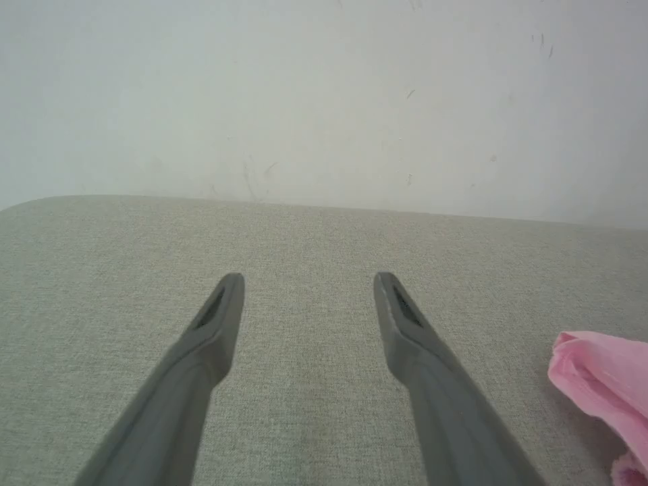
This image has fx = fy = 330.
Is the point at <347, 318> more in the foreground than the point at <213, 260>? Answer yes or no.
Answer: Yes.
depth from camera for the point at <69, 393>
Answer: About 183 millimeters.
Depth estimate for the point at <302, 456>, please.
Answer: About 165 millimeters.
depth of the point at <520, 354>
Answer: About 224 millimeters.
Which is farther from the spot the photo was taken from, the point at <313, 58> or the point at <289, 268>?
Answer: The point at <313, 58>.
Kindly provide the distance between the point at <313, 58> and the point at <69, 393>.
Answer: About 446 millimeters.
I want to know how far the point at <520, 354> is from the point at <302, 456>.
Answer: About 156 millimeters.
